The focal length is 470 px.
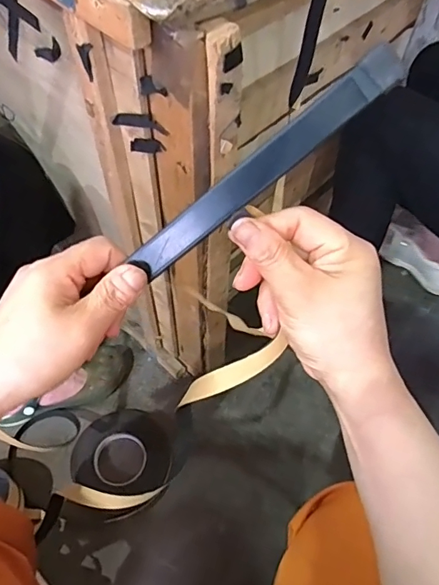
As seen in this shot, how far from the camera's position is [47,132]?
2.002ft

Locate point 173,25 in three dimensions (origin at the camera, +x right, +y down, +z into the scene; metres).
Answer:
(-0.032, -0.187, 0.329)

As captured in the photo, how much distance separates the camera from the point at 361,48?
690 mm

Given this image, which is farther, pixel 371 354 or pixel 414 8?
pixel 414 8

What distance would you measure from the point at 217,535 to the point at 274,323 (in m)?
0.547

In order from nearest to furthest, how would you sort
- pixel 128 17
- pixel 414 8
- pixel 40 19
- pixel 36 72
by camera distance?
pixel 128 17, pixel 40 19, pixel 36 72, pixel 414 8

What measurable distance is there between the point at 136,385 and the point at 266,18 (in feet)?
1.942

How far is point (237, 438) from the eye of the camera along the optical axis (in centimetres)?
77.6

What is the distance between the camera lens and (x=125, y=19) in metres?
0.321

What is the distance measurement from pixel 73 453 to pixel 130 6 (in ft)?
2.122

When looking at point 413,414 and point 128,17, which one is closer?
point 413,414

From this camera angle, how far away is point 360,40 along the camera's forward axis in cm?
68.4

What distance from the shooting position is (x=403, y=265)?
0.963 meters

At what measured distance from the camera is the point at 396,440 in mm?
247

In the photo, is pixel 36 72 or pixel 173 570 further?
pixel 173 570

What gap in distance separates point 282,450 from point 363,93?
25.36 inches

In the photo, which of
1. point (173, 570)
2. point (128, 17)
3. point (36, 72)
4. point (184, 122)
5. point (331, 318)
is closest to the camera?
point (331, 318)

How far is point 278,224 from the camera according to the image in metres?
0.267

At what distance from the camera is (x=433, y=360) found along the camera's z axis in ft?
2.880

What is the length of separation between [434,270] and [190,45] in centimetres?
71.6

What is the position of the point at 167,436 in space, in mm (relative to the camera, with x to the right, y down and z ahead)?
(-84, 233, 758)

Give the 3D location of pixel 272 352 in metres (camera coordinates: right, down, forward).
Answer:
(0.032, 0.036, 0.281)

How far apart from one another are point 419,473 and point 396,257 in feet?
2.591
